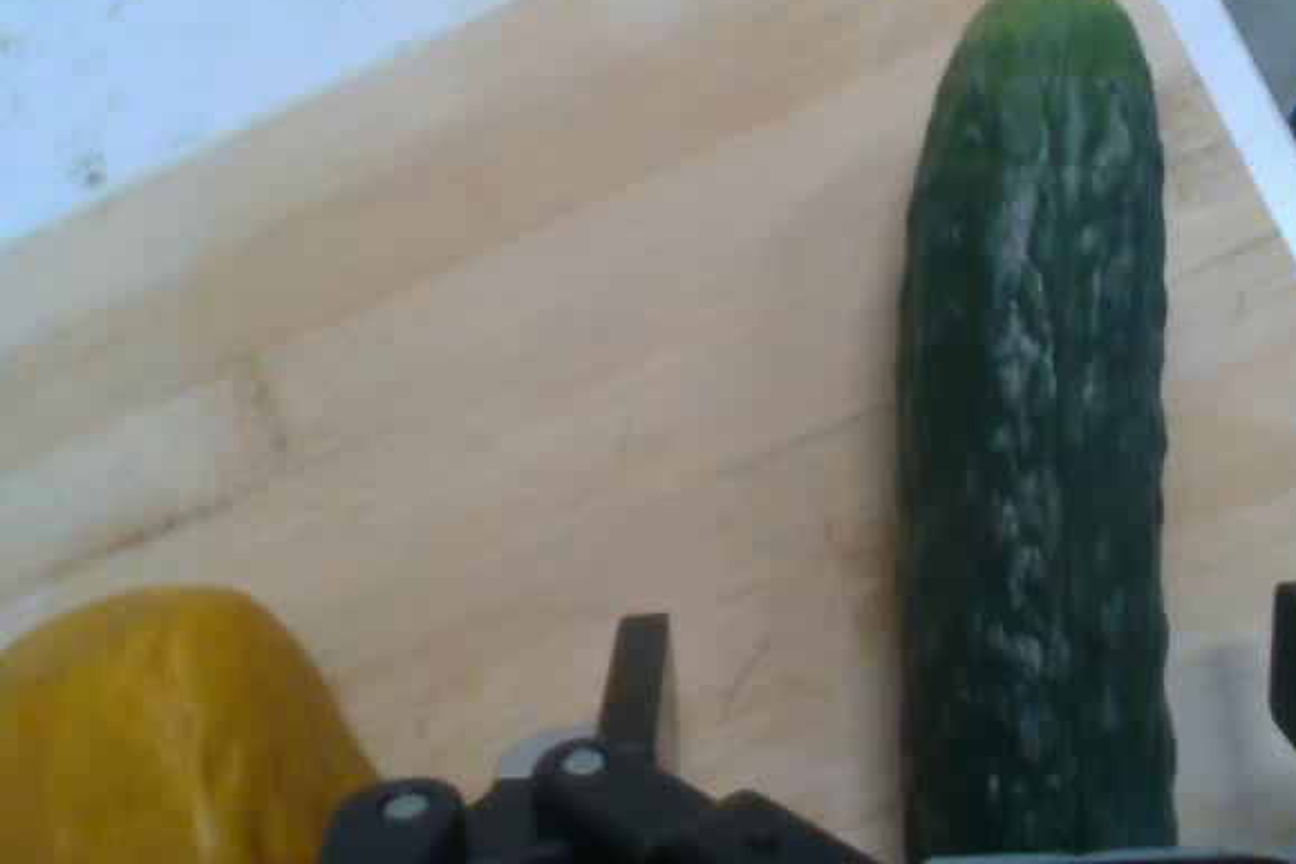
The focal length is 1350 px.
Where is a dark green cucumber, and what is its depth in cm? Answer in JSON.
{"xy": [1041, 397], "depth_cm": 19.1}
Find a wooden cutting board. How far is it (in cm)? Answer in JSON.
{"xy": [560, 330], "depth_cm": 24.8}
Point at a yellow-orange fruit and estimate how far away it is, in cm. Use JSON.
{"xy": [155, 777], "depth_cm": 19.7}
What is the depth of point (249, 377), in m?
0.259
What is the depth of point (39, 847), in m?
0.197
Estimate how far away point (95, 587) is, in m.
0.257
